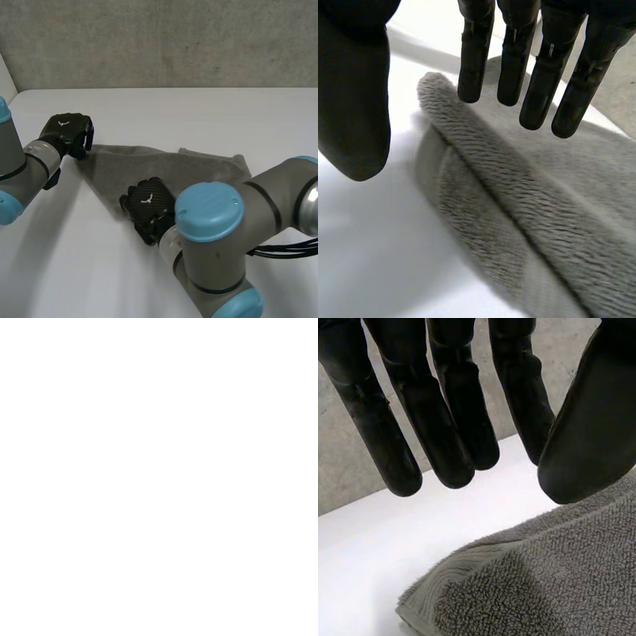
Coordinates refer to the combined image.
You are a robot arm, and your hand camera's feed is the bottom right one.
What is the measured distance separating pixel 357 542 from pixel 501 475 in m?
0.222

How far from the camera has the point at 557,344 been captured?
2.112 feet

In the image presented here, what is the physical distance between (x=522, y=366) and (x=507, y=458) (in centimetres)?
41.2

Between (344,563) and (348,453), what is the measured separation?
227 millimetres

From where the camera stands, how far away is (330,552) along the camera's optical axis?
1.403 ft

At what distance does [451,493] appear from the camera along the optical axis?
1.627ft

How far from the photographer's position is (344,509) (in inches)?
21.94

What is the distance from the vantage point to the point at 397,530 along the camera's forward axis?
436 millimetres

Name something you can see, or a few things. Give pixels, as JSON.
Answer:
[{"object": "towel", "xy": [635, 581]}]

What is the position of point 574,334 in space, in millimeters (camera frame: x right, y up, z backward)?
(196, 285, -652)

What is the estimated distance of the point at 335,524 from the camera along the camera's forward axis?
508mm

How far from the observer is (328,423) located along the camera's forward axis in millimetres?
541

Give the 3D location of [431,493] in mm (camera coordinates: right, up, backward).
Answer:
(-70, -27, -517)

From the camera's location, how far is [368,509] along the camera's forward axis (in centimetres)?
52.8

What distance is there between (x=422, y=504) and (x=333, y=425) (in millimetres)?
200
